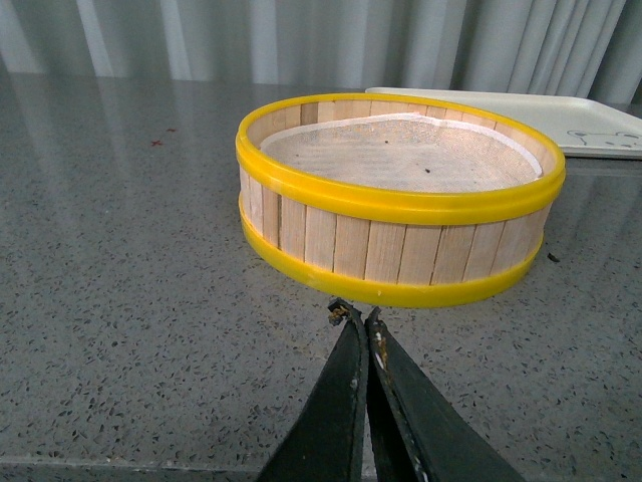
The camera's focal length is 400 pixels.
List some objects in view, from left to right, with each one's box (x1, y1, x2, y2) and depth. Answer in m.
round wooden tray: [236, 93, 565, 307], 0.208 m
white rectangular tray: [366, 87, 642, 159], 0.577 m

